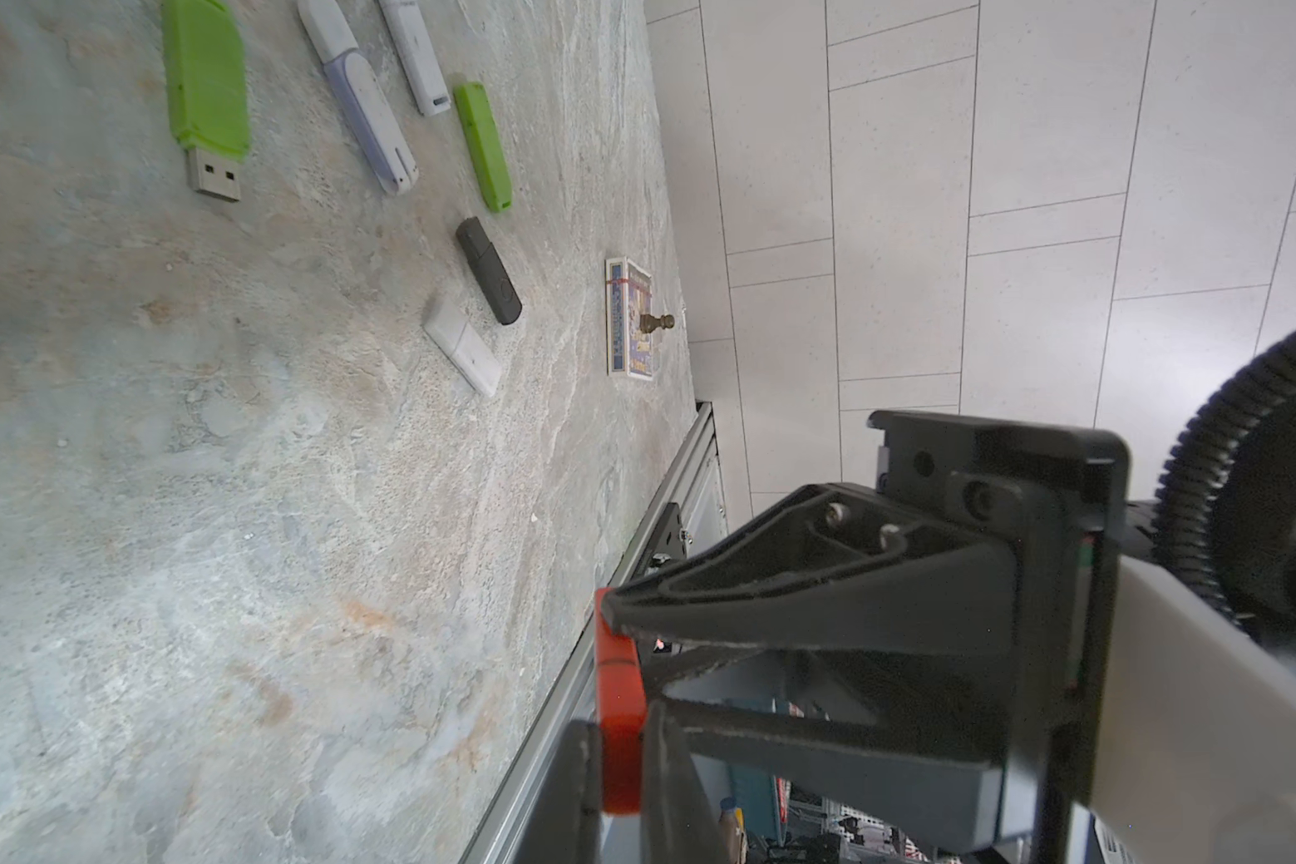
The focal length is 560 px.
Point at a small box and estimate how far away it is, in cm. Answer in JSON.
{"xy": [626, 276], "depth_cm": 42.7}
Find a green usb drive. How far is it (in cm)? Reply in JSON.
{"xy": [204, 57], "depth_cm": 15.9}
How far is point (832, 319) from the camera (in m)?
0.645
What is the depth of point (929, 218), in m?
0.575
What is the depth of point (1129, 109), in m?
0.497
